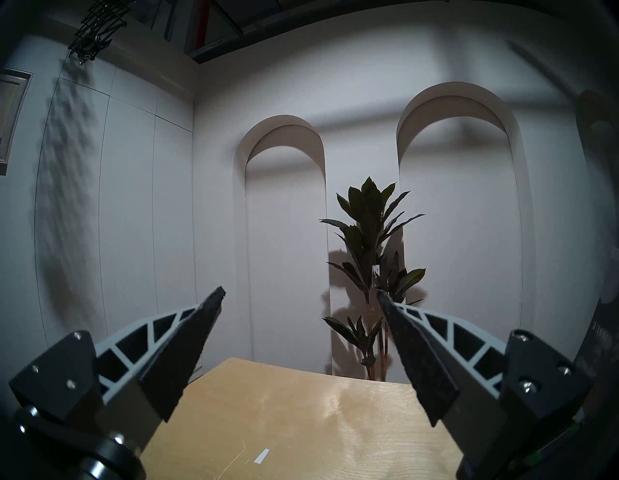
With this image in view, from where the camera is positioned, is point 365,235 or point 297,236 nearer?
point 365,235

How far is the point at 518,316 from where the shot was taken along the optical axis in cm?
132.6

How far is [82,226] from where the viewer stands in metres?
1.187

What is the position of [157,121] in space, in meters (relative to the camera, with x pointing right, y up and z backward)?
(-1.145, 0.919, -1.685)

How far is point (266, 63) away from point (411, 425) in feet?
7.877

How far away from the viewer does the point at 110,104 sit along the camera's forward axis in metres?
1.306

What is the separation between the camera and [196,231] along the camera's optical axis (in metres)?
2.024

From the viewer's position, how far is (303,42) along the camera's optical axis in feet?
5.603

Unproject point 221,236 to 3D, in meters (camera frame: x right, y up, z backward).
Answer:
(-0.683, 0.017, -1.942)

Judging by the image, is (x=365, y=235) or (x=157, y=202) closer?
(x=365, y=235)

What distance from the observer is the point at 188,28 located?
2.545m

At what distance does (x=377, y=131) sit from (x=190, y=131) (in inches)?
63.55

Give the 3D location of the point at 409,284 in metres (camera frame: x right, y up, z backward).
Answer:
(0.650, -0.282, -1.394)

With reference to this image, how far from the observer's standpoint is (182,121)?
1.928 metres

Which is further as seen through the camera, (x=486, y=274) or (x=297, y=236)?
(x=297, y=236)

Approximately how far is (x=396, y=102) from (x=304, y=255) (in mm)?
1275

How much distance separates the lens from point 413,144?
1604 mm

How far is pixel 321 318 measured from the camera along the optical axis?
181.1cm

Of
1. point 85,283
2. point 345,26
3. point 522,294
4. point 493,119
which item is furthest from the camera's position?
point 345,26

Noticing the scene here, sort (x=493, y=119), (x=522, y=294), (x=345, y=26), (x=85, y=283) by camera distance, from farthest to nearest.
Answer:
(x=345, y=26), (x=493, y=119), (x=522, y=294), (x=85, y=283)

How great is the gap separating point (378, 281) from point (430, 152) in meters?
0.989

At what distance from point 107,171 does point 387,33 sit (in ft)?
7.115

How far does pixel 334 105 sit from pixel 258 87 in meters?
0.706
